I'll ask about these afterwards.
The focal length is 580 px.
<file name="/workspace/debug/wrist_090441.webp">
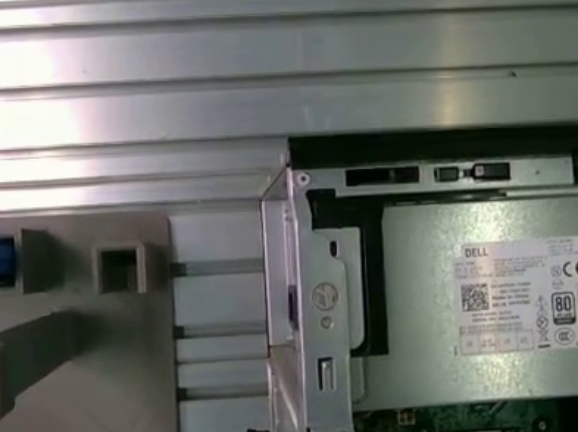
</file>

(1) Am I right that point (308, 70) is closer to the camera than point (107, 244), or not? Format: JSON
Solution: {"value": false}
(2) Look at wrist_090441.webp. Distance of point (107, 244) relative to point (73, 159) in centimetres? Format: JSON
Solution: {"value_cm": 7.8}
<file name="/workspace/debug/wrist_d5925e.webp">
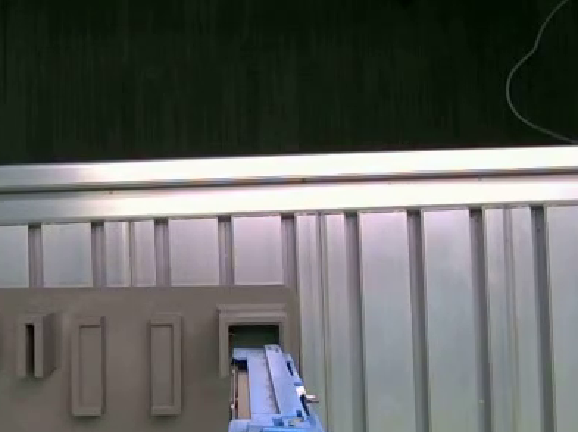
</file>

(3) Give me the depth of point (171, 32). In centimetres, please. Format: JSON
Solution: {"value_cm": 119.6}
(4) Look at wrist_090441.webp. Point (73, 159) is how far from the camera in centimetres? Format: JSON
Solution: {"value_cm": 36.5}
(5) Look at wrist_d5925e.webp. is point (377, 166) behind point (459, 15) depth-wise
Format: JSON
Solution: {"value": false}
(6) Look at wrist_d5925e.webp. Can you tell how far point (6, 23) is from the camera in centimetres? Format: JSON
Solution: {"value_cm": 115.9}
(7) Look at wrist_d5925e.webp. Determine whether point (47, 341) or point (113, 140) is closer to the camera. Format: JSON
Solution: {"value": "point (47, 341)"}
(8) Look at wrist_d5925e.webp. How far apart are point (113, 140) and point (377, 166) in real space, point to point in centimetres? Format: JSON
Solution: {"value_cm": 90.5}
